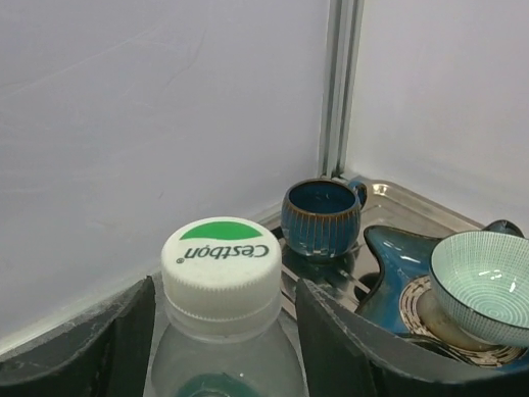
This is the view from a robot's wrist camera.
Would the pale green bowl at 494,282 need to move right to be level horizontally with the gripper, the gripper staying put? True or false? false
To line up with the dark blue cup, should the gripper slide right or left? right
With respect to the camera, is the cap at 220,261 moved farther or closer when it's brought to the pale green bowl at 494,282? farther
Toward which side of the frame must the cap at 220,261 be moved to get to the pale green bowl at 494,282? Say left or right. right
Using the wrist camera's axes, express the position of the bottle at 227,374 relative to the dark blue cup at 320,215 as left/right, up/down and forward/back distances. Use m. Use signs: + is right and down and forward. [-0.089, +0.068, -0.254]
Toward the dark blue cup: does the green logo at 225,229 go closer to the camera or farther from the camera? farther
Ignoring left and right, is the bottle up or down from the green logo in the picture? down
